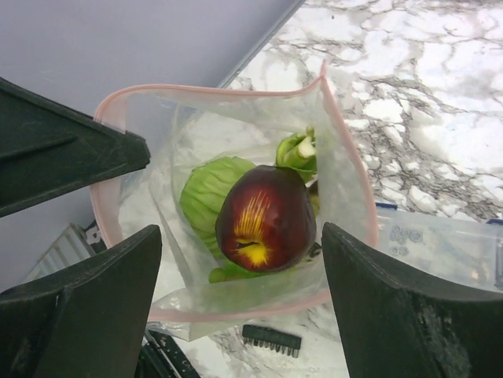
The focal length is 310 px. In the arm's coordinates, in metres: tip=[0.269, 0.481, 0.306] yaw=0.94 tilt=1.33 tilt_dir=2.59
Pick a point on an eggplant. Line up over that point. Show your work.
Eggplant: pixel (266, 220)
Going straight down, the gripper lands at: (274, 258)
Error right in the image ≈ 0.000 m
Error up in the image ≈ 0.021 m
Image right, in the arm's axes = (cos(yaw), sin(yaw)) = (cos(0.94), sin(0.94)) = (0.590, 0.808)
Image up, in the arm's axes = (-sin(yaw), cos(yaw)) = (-0.808, 0.590)
Move = error right × image right + error up × image up = 0.000 × (0.590, 0.808) + 0.021 × (-0.808, 0.590) = (-0.017, 0.012) m
Goal = tip + move = (0.269, 0.481) + (-0.017, 0.012) = (0.252, 0.493) m
Length of the move = √((-0.017)² + 0.012²) = 0.021 m
Lined up before moving (within 0.02 m)? 0.021 ≥ 0.02, so no
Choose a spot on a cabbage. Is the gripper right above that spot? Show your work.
Cabbage: pixel (206, 193)
Going straight down, the gripper lands at: (274, 258)
Error right in the image ≈ -0.066 m
Error up in the image ≈ 0.070 m
Image right, in the arm's axes = (cos(yaw), sin(yaw)) = (cos(0.94), sin(0.94)) = (0.590, 0.808)
Image up, in the arm's axes = (-sin(yaw), cos(yaw)) = (-0.808, 0.590)
Move = error right × image right + error up × image up = -0.066 × (0.590, 0.808) + 0.070 × (-0.808, 0.590) = (-0.096, -0.012) m
Goal = tip + move = (0.269, 0.481) + (-0.096, -0.012) = (0.173, 0.469) m
Length of the move = √((-0.096)² + (-0.012)²) = 0.097 m
Lined up (within 0.02 m)? 0.097 ≥ 0.02, so no
